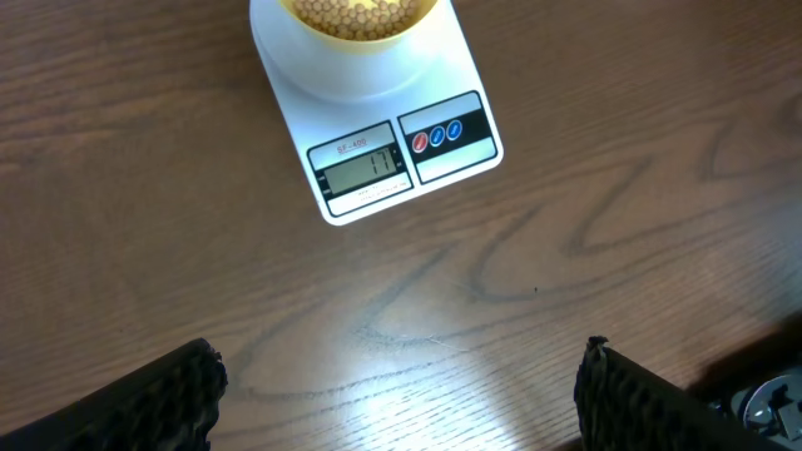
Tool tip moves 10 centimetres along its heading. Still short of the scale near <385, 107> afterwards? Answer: Yep.
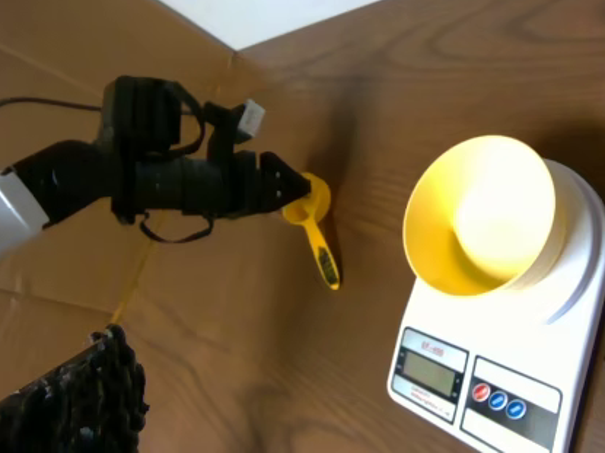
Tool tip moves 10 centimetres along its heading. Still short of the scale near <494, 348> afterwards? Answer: Yep.
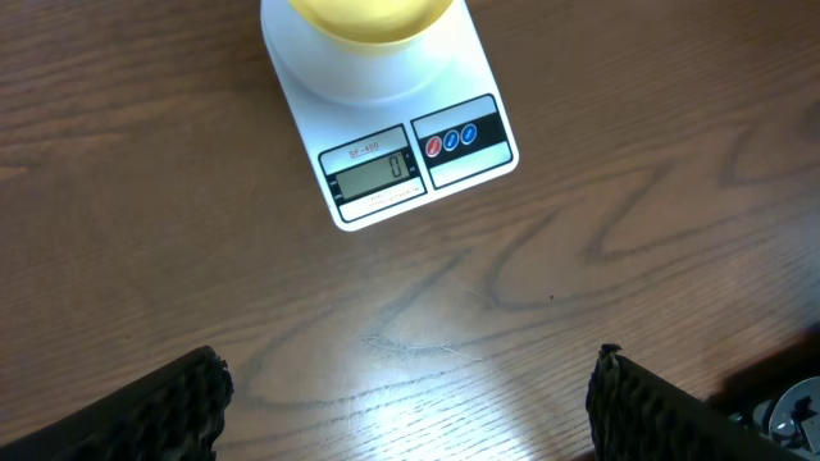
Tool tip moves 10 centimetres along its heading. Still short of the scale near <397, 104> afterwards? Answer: Yep.
